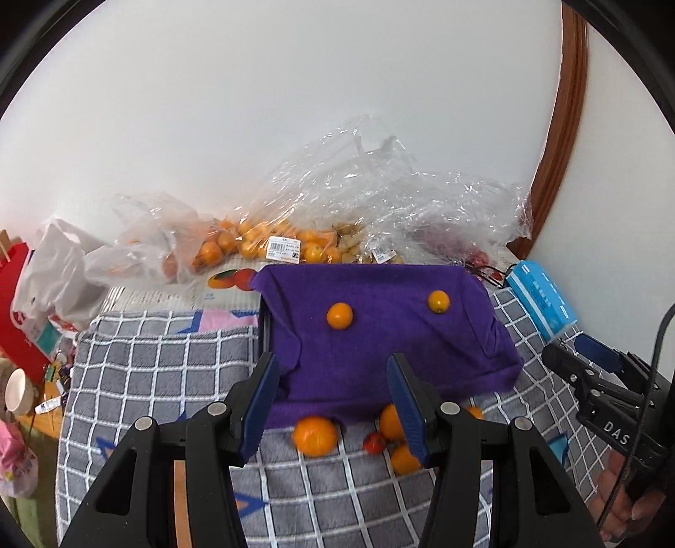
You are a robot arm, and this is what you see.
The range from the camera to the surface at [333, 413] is 0.23 m.
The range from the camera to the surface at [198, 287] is 0.35 m.
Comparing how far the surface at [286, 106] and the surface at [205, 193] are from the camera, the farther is the surface at [205, 193].
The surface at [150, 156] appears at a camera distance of 0.32 m.
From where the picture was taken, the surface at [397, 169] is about 0.39 m away.
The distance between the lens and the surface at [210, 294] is 0.35 m.
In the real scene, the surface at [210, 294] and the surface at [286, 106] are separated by 0.32 m, point to point.
